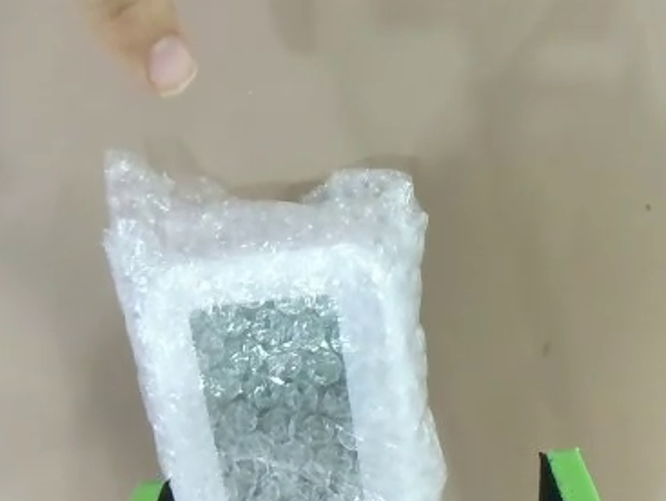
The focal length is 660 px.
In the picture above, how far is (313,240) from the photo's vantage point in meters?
0.169

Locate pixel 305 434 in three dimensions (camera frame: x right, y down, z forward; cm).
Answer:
(-0.8, 5.0, 17.6)

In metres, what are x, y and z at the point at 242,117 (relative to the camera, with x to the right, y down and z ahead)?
(-0.031, -0.045, 0.219)

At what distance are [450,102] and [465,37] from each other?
0.89 inches

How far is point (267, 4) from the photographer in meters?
0.212

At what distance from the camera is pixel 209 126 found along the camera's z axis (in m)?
0.220

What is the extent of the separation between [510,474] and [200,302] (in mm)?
135

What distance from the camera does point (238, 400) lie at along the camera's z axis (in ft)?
0.578

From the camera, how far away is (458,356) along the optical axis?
22.4cm

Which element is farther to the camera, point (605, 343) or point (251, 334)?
point (605, 343)

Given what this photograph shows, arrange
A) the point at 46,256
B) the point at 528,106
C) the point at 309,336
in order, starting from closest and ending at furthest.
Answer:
the point at 309,336, the point at 528,106, the point at 46,256

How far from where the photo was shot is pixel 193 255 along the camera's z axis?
17.3 cm

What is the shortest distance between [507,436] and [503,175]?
0.094m

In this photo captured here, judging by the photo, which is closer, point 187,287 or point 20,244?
point 187,287

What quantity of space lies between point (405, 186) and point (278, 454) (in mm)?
84

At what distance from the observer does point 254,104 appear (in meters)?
0.217

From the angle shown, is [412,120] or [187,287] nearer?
[187,287]

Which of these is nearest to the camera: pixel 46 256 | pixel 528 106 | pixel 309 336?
pixel 309 336

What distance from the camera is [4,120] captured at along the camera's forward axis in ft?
0.746

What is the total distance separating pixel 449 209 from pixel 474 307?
0.035 metres

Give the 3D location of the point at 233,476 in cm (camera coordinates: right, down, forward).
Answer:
(-2.9, 6.5, 18.1)

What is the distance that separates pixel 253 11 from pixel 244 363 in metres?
0.118

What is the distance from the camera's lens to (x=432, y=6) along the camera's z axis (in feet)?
0.677
